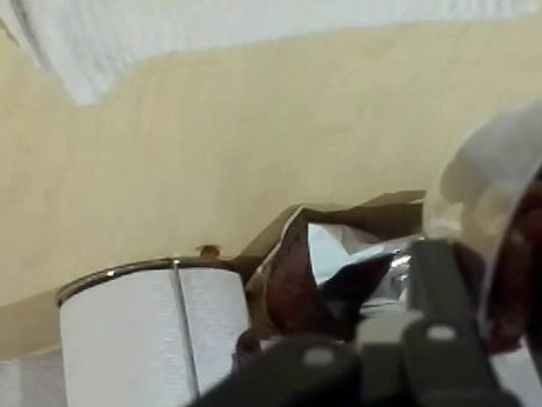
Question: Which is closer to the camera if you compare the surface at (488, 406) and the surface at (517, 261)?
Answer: surface at (488, 406)

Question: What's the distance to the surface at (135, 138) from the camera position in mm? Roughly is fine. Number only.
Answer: 484

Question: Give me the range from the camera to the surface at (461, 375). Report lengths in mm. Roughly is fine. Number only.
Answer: 114

